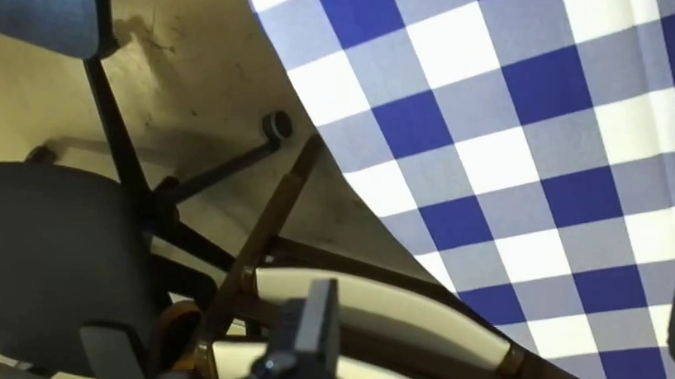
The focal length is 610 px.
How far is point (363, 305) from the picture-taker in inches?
39.53

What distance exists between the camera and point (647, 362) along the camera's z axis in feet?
1.480

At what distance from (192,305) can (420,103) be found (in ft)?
2.218

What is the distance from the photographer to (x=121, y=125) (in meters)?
1.398

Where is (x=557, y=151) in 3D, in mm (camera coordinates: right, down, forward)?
(141, -24, 381)

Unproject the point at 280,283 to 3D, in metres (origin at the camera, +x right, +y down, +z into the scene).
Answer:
(-0.095, 0.159, 1.017)

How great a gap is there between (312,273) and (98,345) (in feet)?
1.104

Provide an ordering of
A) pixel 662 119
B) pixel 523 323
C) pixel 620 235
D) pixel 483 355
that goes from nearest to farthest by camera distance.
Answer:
pixel 662 119 → pixel 620 235 → pixel 523 323 → pixel 483 355

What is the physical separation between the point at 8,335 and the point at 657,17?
4.438 feet

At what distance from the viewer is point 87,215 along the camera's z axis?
1.027 metres

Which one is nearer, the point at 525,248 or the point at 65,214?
the point at 525,248

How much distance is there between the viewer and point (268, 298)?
103.0cm

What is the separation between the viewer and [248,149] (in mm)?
1491

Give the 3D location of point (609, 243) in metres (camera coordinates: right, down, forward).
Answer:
(0.189, 0.038, 0.405)

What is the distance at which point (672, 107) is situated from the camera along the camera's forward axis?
1.125 ft

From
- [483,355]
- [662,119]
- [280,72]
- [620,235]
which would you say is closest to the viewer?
[662,119]

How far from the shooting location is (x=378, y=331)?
39.90 inches

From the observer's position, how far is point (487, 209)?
0.420 m

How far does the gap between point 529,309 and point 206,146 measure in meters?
1.183

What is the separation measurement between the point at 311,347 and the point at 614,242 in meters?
0.342

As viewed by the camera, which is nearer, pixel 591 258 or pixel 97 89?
pixel 591 258

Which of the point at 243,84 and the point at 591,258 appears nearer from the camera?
the point at 591,258
